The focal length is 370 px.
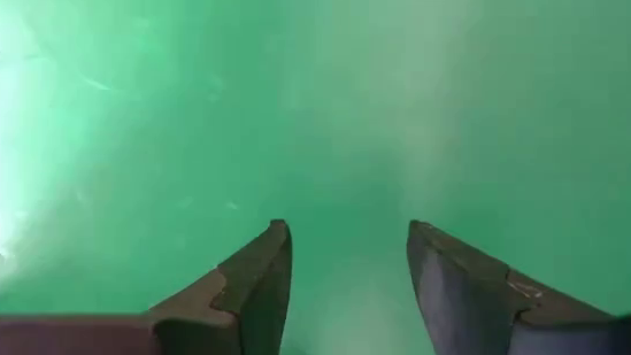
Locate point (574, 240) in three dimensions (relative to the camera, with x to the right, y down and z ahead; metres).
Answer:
(0.118, 0.029, 0.168)

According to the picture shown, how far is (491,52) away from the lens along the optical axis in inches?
6.75

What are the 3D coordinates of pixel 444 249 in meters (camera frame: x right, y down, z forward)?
(0.029, 0.016, 0.084)

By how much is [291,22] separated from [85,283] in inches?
6.84

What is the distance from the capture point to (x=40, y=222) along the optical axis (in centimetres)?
20.1

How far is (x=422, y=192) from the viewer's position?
0.176 metres

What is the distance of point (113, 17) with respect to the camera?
19.4 centimetres

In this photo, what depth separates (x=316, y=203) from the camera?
0.182 m

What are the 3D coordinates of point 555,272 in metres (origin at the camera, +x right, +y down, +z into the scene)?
(0.110, 0.044, 0.169)

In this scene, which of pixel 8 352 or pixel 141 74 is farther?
pixel 141 74

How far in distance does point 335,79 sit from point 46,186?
16.5cm

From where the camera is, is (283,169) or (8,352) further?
(283,169)

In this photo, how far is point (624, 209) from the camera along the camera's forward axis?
0.165 meters

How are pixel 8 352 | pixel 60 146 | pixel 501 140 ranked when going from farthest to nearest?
1. pixel 60 146
2. pixel 501 140
3. pixel 8 352

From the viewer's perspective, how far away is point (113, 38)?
19.4cm

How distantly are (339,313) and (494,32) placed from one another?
0.152 meters

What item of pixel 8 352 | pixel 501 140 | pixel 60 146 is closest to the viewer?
pixel 8 352

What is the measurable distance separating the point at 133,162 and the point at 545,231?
0.204 metres

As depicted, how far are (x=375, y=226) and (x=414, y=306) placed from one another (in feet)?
0.137

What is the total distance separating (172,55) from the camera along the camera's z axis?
0.190 meters

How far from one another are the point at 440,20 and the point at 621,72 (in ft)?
0.275

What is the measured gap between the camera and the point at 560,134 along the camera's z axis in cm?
16.8

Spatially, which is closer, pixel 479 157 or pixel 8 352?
pixel 8 352
